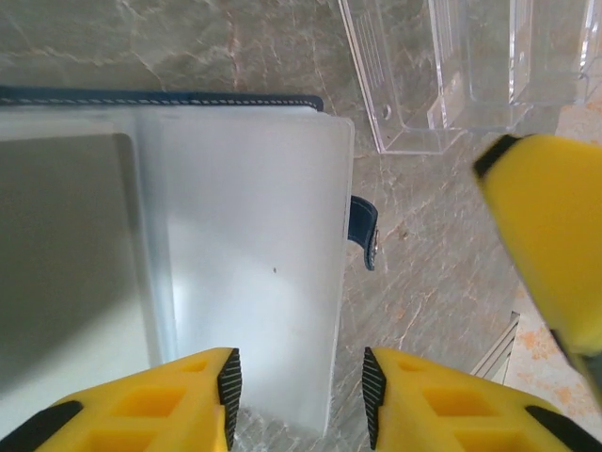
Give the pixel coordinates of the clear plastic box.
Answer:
(451,66)

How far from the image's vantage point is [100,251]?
0.105 m

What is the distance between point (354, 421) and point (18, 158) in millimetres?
248

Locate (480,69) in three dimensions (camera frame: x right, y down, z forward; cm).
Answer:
(9.4, -8.1, 18.8)

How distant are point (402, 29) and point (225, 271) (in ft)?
0.465

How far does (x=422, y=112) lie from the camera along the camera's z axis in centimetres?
21.1

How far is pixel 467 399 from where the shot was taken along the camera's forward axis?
0.225 ft

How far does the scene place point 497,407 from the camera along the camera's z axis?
0.062 meters

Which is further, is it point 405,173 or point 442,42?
point 405,173

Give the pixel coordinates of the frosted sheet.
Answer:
[254, 273]

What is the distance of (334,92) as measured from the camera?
6.18 inches

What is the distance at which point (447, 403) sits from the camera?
0.233 ft

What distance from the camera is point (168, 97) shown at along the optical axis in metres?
0.108

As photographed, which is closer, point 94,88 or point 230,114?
point 94,88

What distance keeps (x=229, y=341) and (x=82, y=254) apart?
60 millimetres

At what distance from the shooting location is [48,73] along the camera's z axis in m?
0.087

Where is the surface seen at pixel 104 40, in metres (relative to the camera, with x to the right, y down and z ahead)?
(-0.049, -0.047, 0.093)

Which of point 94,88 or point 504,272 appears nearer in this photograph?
point 94,88

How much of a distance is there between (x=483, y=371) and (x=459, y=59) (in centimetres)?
46.5
